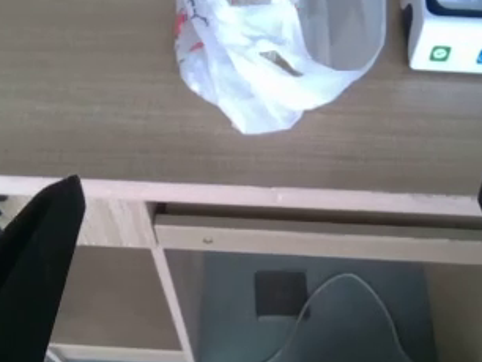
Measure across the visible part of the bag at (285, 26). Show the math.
Physical span ≈ 19.7 cm
Edge pixels: (175, 26), (385, 26)
Span in pixels = 385 − 175 = 210 px
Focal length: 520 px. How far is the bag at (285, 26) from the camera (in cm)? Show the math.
Distance from the camera = focal length × physical span / span in pixels = 520 × 19.7 / 210 = 48.8 cm
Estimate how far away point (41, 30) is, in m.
0.541
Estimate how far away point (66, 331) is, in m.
0.974
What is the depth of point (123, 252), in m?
1.056
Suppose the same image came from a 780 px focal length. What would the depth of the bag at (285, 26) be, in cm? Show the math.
Distance from the camera = focal length × physical span / span in pixels = 780 × 19.7 / 210 = 73.2 cm
